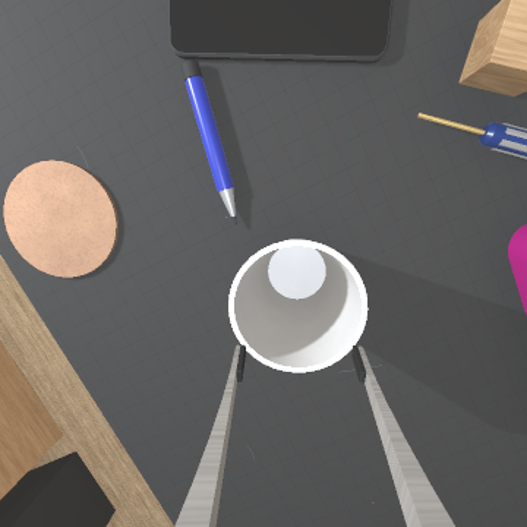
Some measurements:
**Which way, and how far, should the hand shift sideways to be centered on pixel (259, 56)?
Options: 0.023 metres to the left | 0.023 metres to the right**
0.023 metres to the left

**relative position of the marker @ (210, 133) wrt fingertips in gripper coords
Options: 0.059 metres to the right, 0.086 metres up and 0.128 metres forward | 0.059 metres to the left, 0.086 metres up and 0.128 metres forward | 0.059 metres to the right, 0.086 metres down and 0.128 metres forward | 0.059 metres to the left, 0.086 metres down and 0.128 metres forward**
0.059 metres to the left, 0.086 metres up and 0.128 metres forward

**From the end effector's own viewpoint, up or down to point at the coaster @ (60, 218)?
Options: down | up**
up

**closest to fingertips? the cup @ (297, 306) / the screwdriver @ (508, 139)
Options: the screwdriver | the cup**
the cup

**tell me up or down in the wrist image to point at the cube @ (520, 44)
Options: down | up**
up

